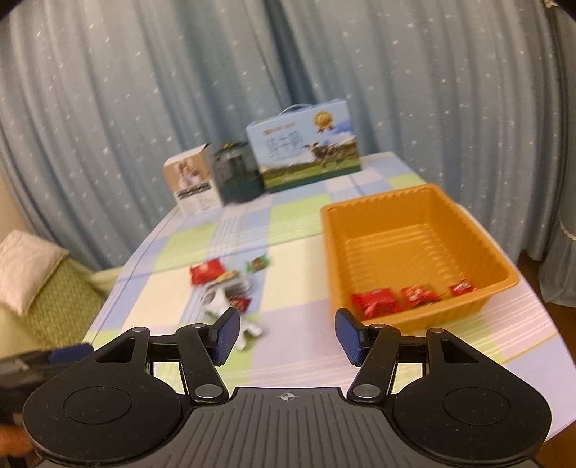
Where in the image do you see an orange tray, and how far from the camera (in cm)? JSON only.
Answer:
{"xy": [331, 252], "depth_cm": 35.6}

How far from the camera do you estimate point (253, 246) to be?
1.813 ft

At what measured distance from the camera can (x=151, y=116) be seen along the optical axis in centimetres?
81.9

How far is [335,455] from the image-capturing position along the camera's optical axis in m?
0.038

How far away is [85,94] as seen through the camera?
0.727 meters

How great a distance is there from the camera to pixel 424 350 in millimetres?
80

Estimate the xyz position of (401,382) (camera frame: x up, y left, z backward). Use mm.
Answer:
(-134, -115, -231)

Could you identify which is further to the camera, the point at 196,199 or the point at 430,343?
the point at 196,199

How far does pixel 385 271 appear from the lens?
1.271 feet

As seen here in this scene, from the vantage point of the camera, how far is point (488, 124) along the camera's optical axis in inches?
30.91

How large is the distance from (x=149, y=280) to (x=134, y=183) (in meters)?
0.629

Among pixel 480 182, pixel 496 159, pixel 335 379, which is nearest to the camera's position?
pixel 335 379

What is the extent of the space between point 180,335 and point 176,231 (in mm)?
723

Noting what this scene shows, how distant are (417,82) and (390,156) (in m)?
0.314

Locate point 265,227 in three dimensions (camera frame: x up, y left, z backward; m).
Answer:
(0.050, 0.050, -0.605)

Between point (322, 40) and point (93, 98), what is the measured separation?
0.900 metres

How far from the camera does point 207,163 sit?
2.356 ft
